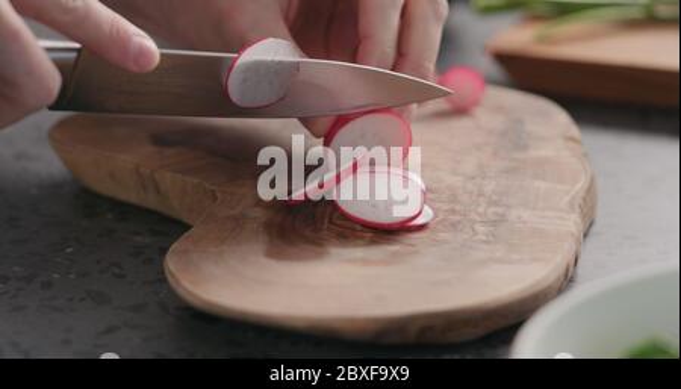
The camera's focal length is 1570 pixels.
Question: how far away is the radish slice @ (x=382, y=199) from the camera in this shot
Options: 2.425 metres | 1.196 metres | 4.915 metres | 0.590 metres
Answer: 0.590 metres

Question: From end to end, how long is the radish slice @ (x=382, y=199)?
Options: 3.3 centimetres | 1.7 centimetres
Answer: 3.3 centimetres

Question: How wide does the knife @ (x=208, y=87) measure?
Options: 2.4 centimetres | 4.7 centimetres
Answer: 2.4 centimetres

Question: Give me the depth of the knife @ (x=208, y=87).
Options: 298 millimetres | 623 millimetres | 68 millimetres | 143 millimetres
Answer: 623 millimetres

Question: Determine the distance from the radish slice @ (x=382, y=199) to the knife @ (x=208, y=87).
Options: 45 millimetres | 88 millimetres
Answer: 88 millimetres

